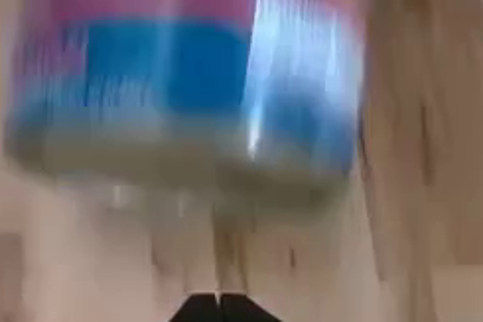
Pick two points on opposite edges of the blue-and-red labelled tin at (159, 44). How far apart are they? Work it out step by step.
Physical size ≈ 7.1 cm
Endpoints: (18, 29), (363, 67)
Size in the image = sqrt((363 - 18)^2 + (67 - 29)^2) = 347 px
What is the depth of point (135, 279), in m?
0.186
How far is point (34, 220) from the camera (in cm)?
19.6
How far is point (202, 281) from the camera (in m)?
0.183
